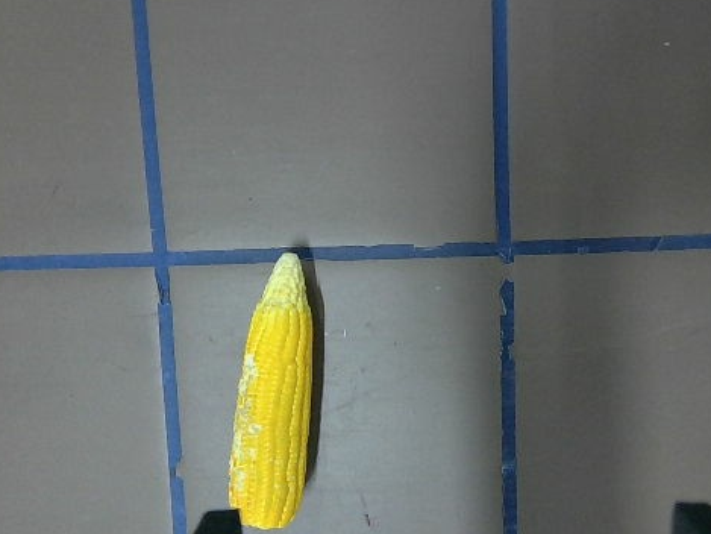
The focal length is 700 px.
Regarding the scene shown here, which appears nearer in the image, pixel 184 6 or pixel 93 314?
pixel 184 6

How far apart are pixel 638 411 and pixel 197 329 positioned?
31.5 centimetres

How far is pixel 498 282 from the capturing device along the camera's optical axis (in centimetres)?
47.9

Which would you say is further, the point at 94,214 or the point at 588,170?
the point at 94,214

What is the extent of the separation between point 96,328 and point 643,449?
39.6cm

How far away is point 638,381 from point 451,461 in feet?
0.470

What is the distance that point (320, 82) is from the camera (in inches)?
18.61

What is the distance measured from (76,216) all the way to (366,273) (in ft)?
0.671

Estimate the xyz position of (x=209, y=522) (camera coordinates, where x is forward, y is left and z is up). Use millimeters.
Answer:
(140, 29, -50)

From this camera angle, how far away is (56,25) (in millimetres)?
483

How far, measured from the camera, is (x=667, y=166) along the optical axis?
0.458 meters

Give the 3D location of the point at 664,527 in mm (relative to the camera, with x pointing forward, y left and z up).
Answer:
(490, -221, -186)

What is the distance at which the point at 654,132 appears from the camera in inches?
17.98

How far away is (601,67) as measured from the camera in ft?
1.491

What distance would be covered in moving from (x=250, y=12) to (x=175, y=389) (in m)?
0.265

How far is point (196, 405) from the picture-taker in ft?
1.672

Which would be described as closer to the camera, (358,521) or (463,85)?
(463,85)

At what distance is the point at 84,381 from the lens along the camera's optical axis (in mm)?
514

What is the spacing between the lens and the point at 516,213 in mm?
472

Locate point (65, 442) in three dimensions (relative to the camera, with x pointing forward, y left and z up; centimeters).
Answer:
(52.2, 20.9, -12.7)

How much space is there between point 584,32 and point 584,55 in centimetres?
1.4
